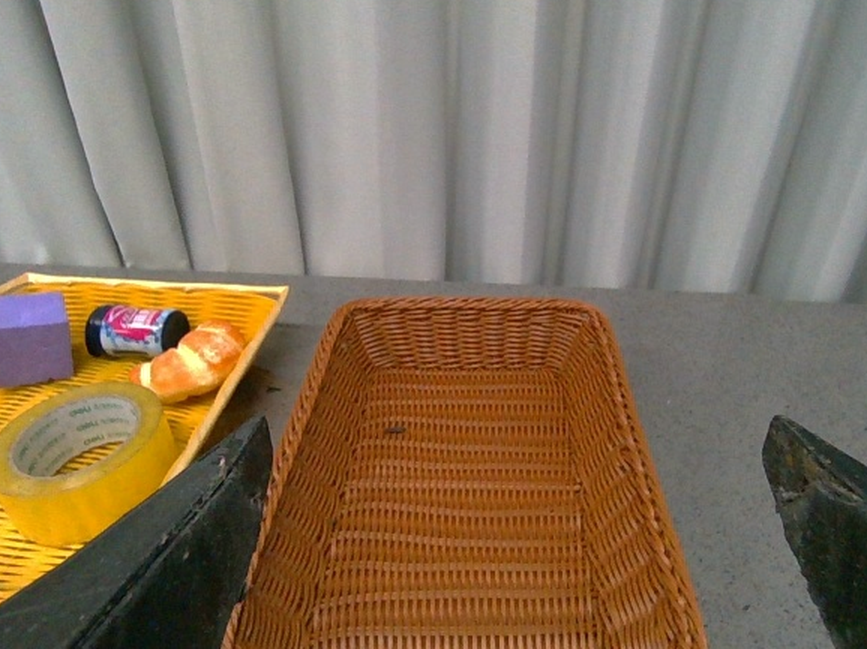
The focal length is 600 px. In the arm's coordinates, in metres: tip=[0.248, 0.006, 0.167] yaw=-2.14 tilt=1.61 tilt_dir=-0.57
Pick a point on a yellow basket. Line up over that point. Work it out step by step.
Yellow basket: pixel (11, 562)
Spot straight below the gripper: below the picture
Gap right in the picture ≈ -0.301 m
Gap up in the picture ≈ 0.181 m
Picture right, in the arm's axes = (cos(yaw), sin(yaw)) = (cos(-2.14), sin(-2.14)) = (-0.539, -0.842)
Picture up, in the arm's axes = (-sin(yaw), cos(yaw)) = (0.842, -0.539)
Move = gap right × picture right + gap up × picture up = -0.301 × (-0.539, -0.842) + 0.181 × (0.842, -0.539) = (0.315, 0.156) m
Goal = tip + move = (0.248, 0.006) + (0.315, 0.156) = (0.563, 0.162) m
Distance to move = √(0.315² + 0.156²) = 0.352 m
Lined up already (within 0.02 m)? 0.352 ≥ 0.02, so no
